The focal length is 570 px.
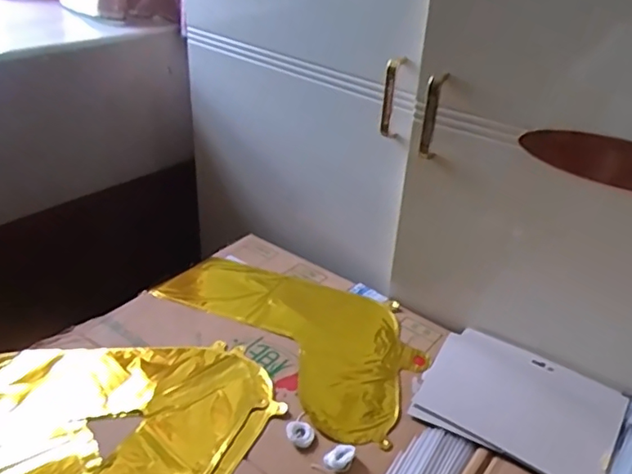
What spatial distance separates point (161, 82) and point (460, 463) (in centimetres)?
113.6

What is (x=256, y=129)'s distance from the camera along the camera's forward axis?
1200 millimetres

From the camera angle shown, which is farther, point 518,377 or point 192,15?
point 192,15

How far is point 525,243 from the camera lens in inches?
28.28

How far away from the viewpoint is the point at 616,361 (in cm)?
69.3

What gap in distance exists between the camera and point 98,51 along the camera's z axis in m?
1.12

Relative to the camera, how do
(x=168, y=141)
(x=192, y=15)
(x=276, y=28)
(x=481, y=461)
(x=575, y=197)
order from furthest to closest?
(x=168, y=141)
(x=276, y=28)
(x=192, y=15)
(x=575, y=197)
(x=481, y=461)

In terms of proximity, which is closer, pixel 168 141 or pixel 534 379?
pixel 534 379

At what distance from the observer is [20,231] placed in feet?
3.47

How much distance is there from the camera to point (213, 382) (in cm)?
66.8

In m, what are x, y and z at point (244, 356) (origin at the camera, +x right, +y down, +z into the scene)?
(-0.089, 0.149, 0.712)

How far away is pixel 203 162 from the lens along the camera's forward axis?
45.47 inches

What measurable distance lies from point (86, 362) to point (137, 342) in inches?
2.84

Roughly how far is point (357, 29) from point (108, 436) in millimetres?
1289

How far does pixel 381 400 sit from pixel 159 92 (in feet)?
3.45

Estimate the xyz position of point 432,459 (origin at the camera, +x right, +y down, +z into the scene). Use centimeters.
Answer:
(12.1, 23.1, 59.5)

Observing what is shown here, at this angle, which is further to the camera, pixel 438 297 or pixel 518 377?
pixel 438 297

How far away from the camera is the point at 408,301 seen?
81.7 cm

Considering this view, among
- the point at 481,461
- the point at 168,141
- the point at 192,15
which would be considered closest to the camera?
the point at 481,461

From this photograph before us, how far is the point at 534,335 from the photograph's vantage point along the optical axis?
0.74 metres

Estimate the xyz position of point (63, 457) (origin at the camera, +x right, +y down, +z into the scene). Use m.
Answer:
(-0.256, 0.223, 0.581)

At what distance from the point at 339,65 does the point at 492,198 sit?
100.7 centimetres

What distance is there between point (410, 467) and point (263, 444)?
15.3cm
